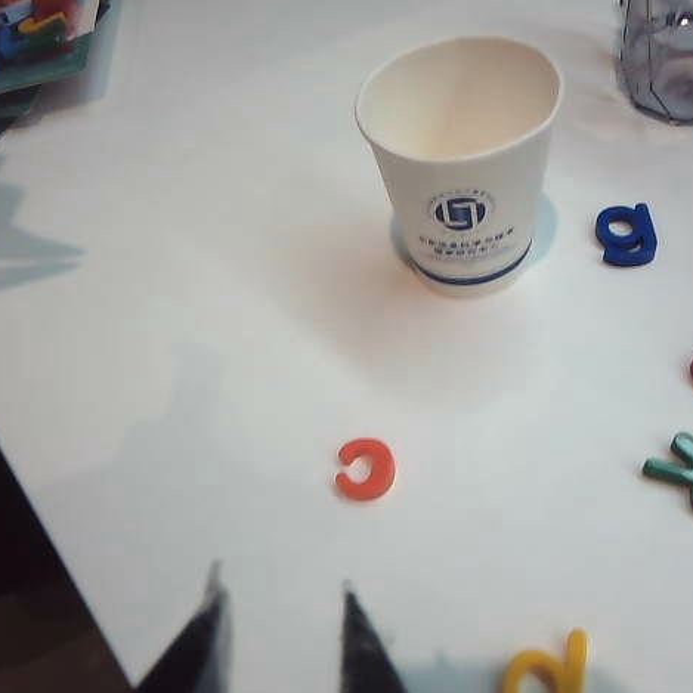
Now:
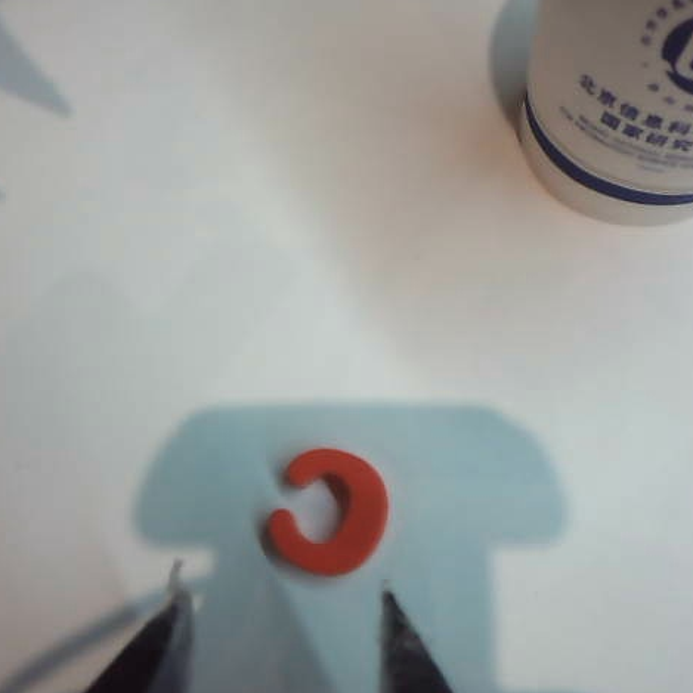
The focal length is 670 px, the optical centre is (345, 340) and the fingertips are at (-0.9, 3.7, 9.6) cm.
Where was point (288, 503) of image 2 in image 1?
[343, 469]
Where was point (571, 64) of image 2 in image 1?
[412, 233]
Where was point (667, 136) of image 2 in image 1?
[463, 250]
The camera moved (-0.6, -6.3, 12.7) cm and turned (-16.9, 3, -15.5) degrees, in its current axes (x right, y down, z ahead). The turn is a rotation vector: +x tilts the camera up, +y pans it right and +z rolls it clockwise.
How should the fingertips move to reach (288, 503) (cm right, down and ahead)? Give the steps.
Same point in image 1: (343, 469)
Lens distortion: small
Corrected for the turn = (343, 469) rotated by (16.9, -3, 15.5) degrees = (301, 262)
Parallax in y = 262 - 503 = -241 px
Pixels from centre = 262 - 340 = -78 px
Depth = (focal length * move down - pixels from centre * move ahead) / parallax = (670 * (-6.3) - (-78) * 12.7) / (-241) = (-4221 - (-990.6)) / (-241) = -3230.4 / (-241) = 13.4 cm
Right of the camera = (x - centre x) * depth / focal length = (288 - 345) * 13.4 / 670 = -1.1 cm
Down from the camera = (y - centre y) * depth / focal length = (503 - 340) * 13.4 / 670 = 3.3 cm
From the fingertips = (right, down, depth) - fingertips = (-1.1, 3.3, 13.4) - (-0.9, 3.7, 9.6) = (-0.2, -0.4, 3.8) cm
Between the fingers? no
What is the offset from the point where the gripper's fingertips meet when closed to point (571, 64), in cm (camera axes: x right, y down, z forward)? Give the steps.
Same point in image 1: (412, 233)
Lens distortion: small
Corrected for the turn = (412, 233) rotated by (16.9, -3, 15.5) degrees = (438, 37)
Parallax in x = 438 - 571 = -133 px
Pixels from centre = 438 - 345 = 93 px
Depth = (focal length * move right - pixels from centre * move ahead) / parallax = (670 * (-0.6) - 93 * 12.7) / (-133) = (-402 - 1181.1) / (-133) = -1583.1 / (-133) = 11.9 cm
Right of the camera = (x - centre x) * depth / focal length = (571 - 345) * 11.9 / 670 = 4.0 cm
Down from the camera = (y - centre y) * depth / focal length = (64 - 340) * 11.9 / 670 = -4.9 cm
From the fingertips = (right, down, depth) - fingertips = (4.0, -4.9, 11.9) - (-0.9, 3.7, 9.6) = (4.9, -8.6, 2.3) cm
Between the fingers? no
